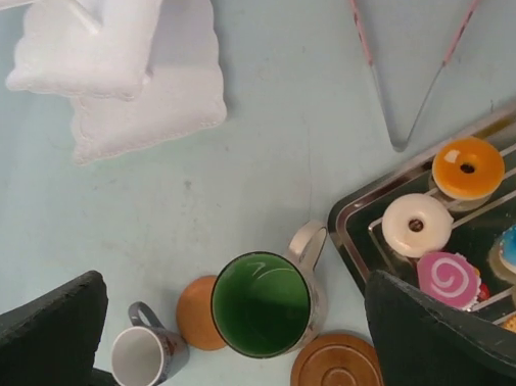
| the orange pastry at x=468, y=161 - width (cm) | 6.7 |
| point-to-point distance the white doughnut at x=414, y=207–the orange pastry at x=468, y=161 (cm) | 7.4 |
